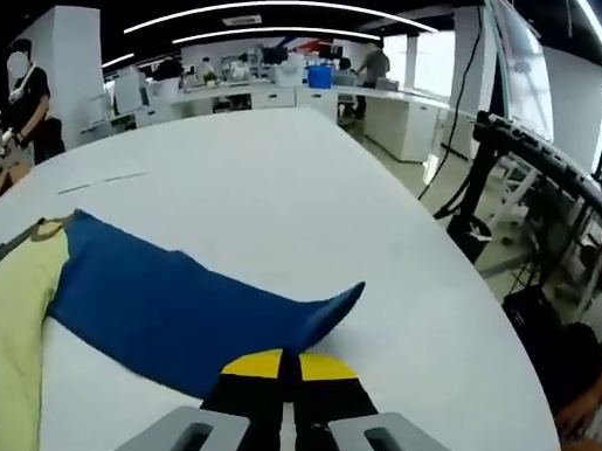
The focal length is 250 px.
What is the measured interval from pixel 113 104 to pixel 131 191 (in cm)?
250.0

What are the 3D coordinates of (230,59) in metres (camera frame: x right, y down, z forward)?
(-1.549, -3.918, 4.663)

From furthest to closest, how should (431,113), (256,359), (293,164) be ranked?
1. (431,113)
2. (293,164)
3. (256,359)

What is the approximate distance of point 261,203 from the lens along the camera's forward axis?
1.045 feet

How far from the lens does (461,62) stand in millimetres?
2154

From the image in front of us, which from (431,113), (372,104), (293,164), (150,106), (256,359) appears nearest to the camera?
(256,359)

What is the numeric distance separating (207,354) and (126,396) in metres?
0.07

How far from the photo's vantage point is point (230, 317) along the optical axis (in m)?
0.17

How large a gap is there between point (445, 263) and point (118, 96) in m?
2.84

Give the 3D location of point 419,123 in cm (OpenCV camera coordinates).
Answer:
(132.5, -113.9, 237.2)

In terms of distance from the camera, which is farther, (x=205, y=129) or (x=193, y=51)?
(x=193, y=51)

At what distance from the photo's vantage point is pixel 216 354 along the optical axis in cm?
14.6

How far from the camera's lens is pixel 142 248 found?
0.23 meters

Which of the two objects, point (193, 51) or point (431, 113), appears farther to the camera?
point (193, 51)

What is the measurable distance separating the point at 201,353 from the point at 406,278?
0.618 ft

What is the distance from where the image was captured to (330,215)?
0.30m

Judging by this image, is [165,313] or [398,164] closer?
[165,313]

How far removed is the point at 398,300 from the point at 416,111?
2.73m

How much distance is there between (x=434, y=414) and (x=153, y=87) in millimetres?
2748

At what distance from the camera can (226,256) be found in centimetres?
23.7

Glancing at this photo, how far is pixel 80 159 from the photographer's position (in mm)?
603

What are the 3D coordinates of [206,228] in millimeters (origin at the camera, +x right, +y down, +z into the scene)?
(-110, 3, 274)

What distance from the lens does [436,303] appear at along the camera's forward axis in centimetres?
19.3
